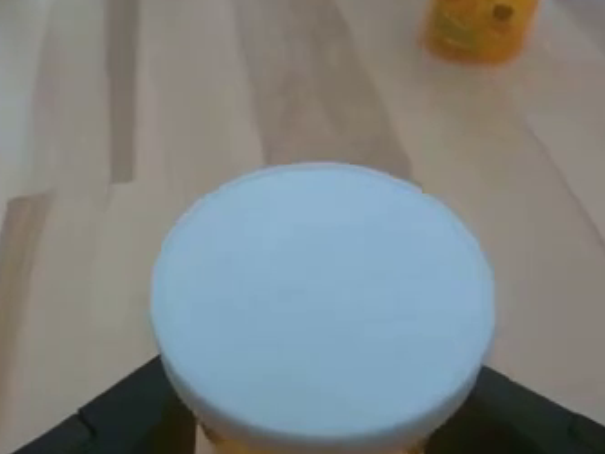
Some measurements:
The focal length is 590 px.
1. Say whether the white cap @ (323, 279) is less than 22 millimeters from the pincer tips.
no
